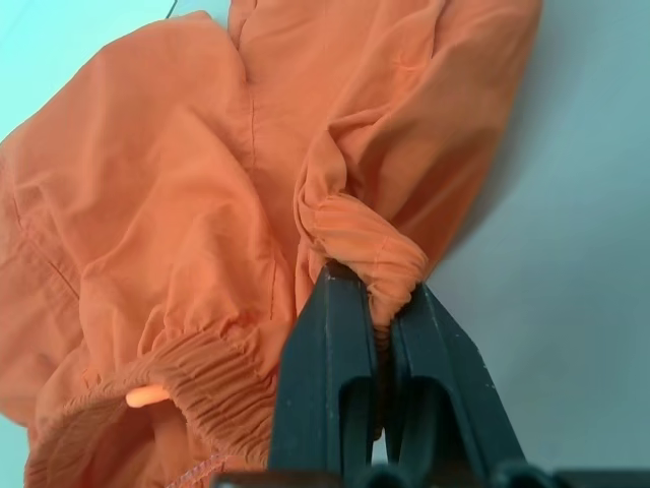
Is the camera more than 20 centimeters away from the gathered elastic waistband at [372, 258]? Write 1 for yes and 0 for no. 0
depth from camera for the spot at pixel [637, 456] 12.9 centimeters
What's the camera depth reading for the spot at pixel [547, 159]? 17.7 centimeters
Estimate depth: the spot at pixel [408, 25]. 13.7 centimeters
